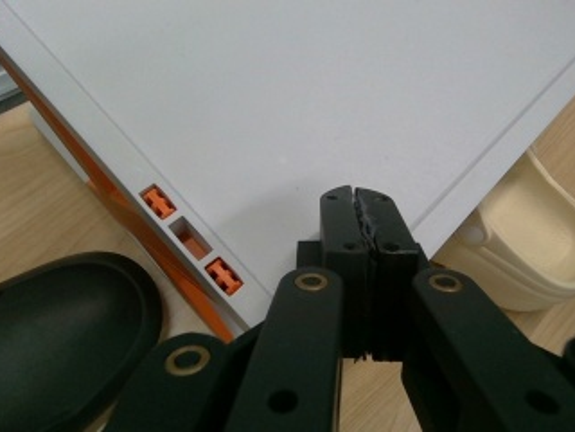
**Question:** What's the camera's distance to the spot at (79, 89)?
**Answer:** 103 mm.

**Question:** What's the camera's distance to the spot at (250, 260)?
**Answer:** 99 mm.

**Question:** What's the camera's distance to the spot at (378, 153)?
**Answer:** 124 mm.

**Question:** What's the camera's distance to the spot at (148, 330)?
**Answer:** 230 mm.

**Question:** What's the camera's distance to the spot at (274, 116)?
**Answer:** 122 mm.

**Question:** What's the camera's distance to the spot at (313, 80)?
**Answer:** 130 mm.

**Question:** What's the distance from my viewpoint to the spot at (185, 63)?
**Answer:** 109 mm.

